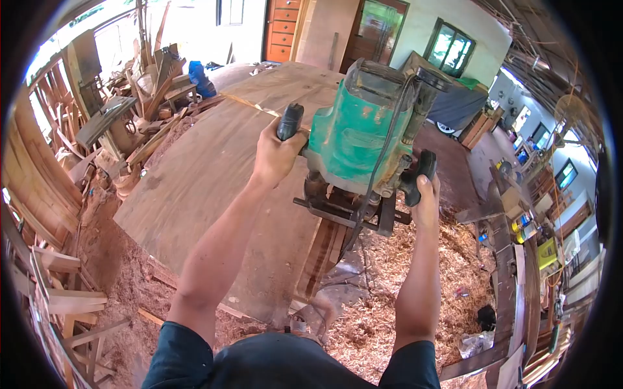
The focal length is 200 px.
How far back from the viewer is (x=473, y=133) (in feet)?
10.032

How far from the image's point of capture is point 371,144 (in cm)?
23.8

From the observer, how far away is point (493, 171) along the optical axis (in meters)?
1.466

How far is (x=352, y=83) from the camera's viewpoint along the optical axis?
193 mm

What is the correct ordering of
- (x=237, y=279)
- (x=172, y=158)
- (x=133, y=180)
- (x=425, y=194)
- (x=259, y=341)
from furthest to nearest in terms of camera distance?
(x=133, y=180)
(x=172, y=158)
(x=237, y=279)
(x=259, y=341)
(x=425, y=194)

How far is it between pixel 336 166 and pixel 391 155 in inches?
3.27

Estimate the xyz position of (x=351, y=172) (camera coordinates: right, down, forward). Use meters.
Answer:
(0.064, -0.037, 0.280)

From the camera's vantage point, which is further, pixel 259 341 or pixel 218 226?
pixel 259 341

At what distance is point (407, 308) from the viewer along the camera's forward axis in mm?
293

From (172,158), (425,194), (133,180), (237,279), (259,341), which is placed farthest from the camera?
(133,180)

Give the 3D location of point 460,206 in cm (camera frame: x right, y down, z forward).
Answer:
(208.9, 12.4, 211.6)

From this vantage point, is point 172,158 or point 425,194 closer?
point 425,194

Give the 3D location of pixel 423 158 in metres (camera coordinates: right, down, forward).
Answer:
(0.194, -0.065, 0.286)

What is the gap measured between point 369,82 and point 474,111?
454.7 cm

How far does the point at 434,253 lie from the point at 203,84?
126.96 inches

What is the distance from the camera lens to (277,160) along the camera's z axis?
0.301 m

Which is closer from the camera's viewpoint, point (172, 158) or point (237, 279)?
point (237, 279)

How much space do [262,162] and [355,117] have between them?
0.158 metres

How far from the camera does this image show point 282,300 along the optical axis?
63.8 cm

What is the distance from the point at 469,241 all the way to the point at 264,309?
2.285m

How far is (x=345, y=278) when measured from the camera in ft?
4.865

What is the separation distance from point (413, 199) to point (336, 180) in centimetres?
14.0

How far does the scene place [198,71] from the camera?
211.9 cm
